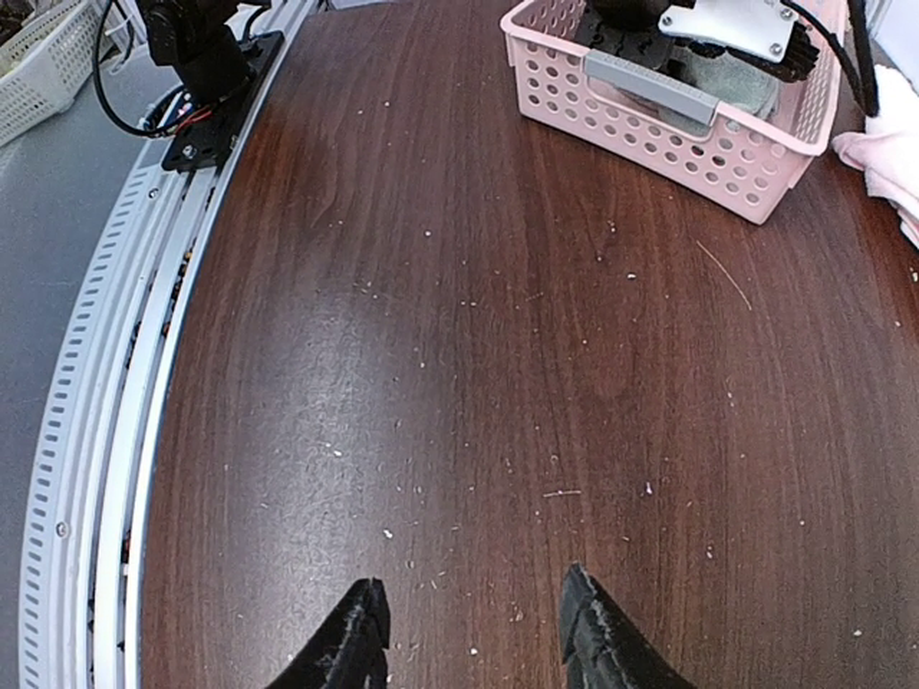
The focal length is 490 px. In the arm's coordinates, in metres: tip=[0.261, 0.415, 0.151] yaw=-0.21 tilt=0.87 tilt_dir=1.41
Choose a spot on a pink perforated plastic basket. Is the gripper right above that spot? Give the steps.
Pink perforated plastic basket: at (748, 161)
Going straight down, the gripper lands at: (492, 580)
Offset right in the picture ≈ 0.161 m
Offset up in the picture ≈ 0.207 m
Picture right, in the arm's axes = (cos(yaw), sin(yaw)) = (cos(-0.21), sin(-0.21)) = (0.978, -0.208)
Picture up, in the arm's axes = (-sin(yaw), cos(yaw)) = (0.208, 0.978)
Move = offset right × picture right + offset up × picture up = 0.161 × (0.978, -0.208) + 0.207 × (0.208, 0.978) = (0.201, 0.169) m
New position = tip + move = (0.261, 0.415) + (0.201, 0.169) = (0.462, 0.584) m
Distance to move = √(0.201² + 0.169²) = 0.263 m
Lined up (within 0.02 m)? 0.263 ≥ 0.02, so no
